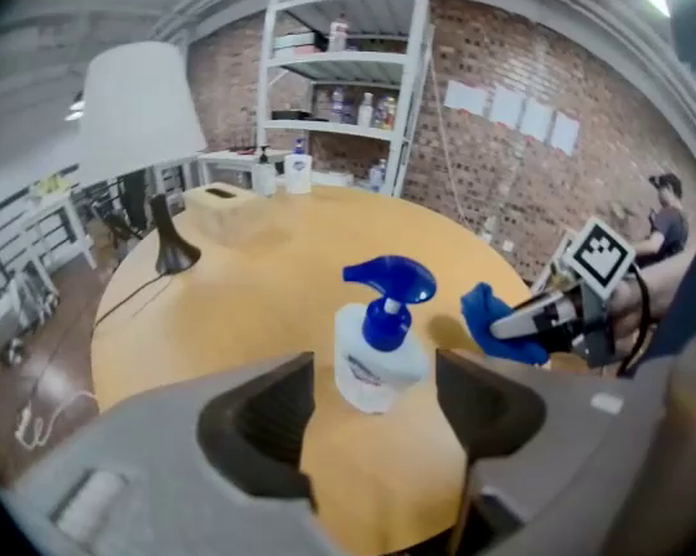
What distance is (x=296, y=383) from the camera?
75mm

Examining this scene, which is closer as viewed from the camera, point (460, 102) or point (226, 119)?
point (460, 102)

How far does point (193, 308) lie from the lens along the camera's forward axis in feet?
0.829

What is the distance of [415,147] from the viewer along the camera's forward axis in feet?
4.184

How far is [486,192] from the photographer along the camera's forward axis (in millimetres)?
1258

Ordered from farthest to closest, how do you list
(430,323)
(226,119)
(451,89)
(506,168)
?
(226,119) → (506,168) → (451,89) → (430,323)

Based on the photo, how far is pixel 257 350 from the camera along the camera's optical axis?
22.5 centimetres

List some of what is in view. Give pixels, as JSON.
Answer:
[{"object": "soap dispenser", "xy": [380, 347]}]

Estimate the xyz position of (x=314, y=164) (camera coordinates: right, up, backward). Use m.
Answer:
(-0.337, 1.064, -1.652)

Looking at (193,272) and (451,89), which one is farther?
(451,89)

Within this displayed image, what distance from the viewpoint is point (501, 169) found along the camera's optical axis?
1.103 metres

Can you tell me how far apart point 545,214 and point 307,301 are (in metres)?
2.008

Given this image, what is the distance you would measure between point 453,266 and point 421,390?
30.2 centimetres

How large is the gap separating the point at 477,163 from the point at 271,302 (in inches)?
66.41

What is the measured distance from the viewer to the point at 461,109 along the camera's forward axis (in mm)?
969

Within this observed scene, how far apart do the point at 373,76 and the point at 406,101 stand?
23.49 inches

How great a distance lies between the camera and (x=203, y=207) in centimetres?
35.8

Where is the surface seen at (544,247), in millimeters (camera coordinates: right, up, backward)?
(1810, 243, -1271)
